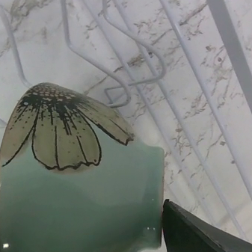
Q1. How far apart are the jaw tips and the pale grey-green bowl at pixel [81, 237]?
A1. About 34 millimetres

